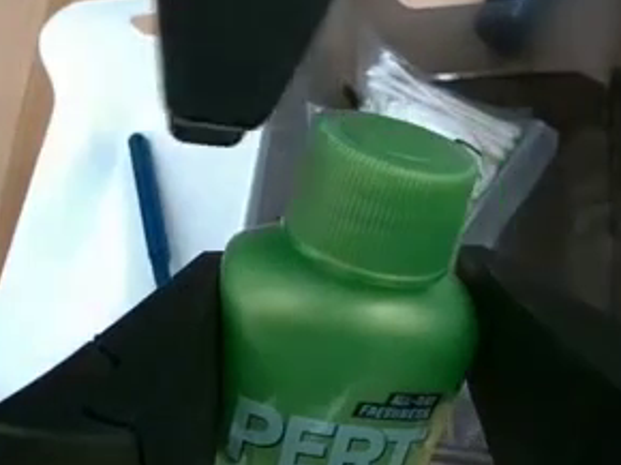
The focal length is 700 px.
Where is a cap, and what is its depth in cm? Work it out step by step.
Pixel: (390, 198)
Edges: (302, 171), (464, 225)
Apparent size = sqrt((464 - 302)^2 + (225 - 171)^2) = 171 px
True size ≈ 2.2 cm
Depth = focal length * true size / apparent size = 700 * 2.2 / 171 = 9.0 cm
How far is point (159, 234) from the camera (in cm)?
36.2
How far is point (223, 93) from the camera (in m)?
0.07
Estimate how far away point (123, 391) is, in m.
0.07
